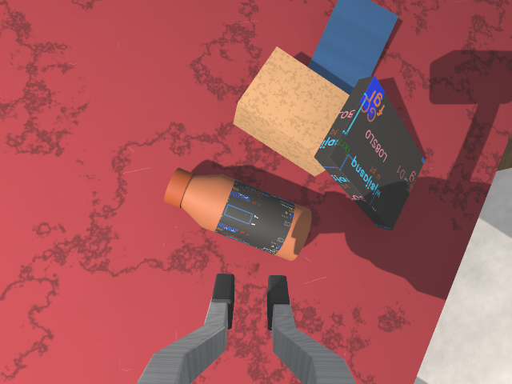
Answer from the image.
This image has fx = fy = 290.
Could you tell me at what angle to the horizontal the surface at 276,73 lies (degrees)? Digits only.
0
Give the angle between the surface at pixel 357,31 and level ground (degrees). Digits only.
14
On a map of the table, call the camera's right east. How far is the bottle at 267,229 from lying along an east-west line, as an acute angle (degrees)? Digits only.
20
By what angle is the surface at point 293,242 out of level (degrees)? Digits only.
25
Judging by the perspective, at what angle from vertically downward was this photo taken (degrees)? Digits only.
13
